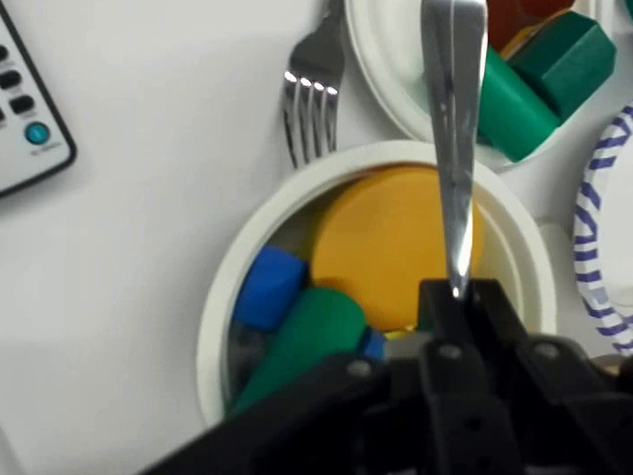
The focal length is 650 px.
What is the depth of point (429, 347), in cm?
13.0
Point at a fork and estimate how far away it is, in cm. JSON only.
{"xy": [313, 73], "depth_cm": 28.3}
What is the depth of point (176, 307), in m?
0.274
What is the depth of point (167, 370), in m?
0.276
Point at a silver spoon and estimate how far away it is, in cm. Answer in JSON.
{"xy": [455, 9], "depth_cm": 17.4}
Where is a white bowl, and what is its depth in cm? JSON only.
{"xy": [514, 261], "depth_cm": 31.1}
